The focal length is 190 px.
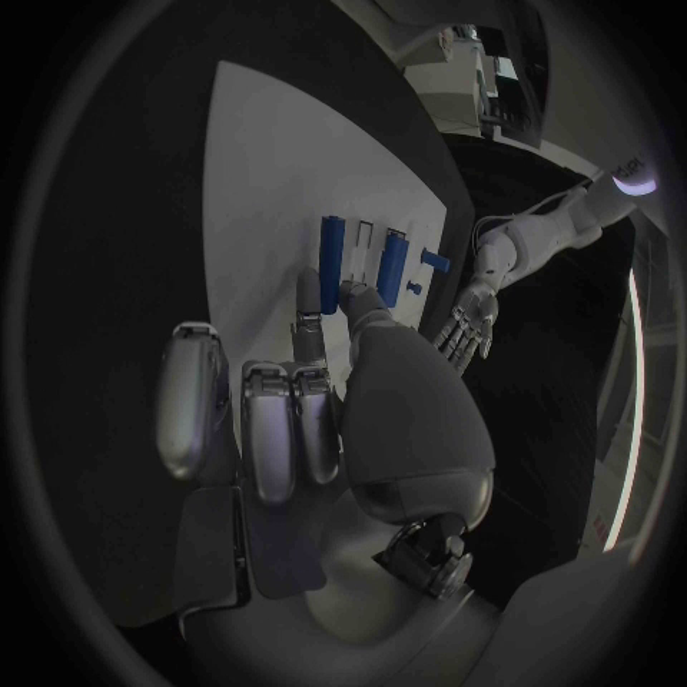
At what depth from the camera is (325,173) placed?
122 mm

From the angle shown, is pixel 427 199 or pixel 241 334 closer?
pixel 241 334

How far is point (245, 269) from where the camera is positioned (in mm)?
109

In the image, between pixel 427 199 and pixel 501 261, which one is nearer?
pixel 427 199

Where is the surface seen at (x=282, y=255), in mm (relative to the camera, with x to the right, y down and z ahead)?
(-39, -48, 124)

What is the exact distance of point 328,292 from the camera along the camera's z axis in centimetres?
13.7

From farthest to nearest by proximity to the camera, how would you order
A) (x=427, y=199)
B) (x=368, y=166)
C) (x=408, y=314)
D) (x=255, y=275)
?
(x=408, y=314) → (x=427, y=199) → (x=368, y=166) → (x=255, y=275)

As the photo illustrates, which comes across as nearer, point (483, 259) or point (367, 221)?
point (367, 221)

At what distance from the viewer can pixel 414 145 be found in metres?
0.181

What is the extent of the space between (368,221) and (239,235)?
12.3cm

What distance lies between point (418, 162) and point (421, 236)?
0.286ft

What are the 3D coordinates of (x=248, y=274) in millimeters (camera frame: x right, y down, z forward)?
(-57, -35, 111)

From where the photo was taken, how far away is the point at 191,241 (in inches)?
3.18

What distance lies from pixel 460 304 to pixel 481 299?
0.051 metres

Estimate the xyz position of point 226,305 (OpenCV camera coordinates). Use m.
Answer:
(-0.070, -0.019, 0.107)

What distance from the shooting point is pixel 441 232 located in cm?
32.2

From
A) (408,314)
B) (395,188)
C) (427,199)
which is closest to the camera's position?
(395,188)

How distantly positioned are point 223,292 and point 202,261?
20 millimetres

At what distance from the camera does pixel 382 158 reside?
15.4 cm

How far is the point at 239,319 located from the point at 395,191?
0.626 ft

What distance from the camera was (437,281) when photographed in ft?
1.291

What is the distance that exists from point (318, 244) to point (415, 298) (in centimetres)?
23.0

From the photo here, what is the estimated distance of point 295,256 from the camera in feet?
0.434
